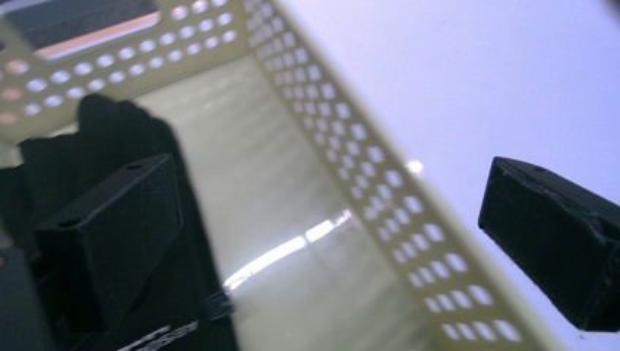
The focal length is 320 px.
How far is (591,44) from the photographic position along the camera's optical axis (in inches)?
11.53

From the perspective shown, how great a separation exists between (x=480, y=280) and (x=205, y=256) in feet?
0.463

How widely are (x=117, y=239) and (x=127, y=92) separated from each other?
0.720 ft

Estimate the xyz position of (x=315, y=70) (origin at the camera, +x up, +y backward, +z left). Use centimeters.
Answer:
(5.9, -17.9, -0.3)

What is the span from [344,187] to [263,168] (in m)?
0.058

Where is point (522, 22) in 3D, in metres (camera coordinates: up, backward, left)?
(0.147, -0.303, -0.205)

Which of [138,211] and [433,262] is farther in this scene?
[433,262]

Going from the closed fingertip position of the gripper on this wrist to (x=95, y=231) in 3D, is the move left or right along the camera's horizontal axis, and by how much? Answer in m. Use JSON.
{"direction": "left", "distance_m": 0.049}

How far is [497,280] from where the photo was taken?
120 mm

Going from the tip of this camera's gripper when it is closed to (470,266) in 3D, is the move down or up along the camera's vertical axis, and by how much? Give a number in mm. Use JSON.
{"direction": "down", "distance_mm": 36}

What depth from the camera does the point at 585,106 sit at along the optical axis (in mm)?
262

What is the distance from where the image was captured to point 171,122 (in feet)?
0.775

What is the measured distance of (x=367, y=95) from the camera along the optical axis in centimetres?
25.8

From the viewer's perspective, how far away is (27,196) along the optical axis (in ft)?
0.592

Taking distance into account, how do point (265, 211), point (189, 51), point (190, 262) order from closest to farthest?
point (190, 262), point (265, 211), point (189, 51)

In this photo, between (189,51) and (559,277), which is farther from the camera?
(189,51)

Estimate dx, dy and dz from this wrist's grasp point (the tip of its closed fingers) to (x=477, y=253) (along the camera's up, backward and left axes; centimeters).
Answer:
(-2.9, -1.3, -5.6)

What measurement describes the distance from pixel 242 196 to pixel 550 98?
265 mm

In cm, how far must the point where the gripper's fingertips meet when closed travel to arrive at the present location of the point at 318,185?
10.8

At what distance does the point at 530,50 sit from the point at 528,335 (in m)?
0.272

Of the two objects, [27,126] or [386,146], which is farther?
[27,126]

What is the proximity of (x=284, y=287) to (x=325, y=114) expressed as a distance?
0.105 metres

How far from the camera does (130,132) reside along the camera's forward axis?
202mm

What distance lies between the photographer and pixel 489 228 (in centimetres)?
8.5

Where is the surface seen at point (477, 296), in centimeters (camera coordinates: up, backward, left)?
(-5.1, -13.3, -7.0)

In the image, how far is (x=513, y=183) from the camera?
0.075 metres

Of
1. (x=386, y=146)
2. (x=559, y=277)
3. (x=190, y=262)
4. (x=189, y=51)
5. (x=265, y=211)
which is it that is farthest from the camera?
(x=189, y=51)
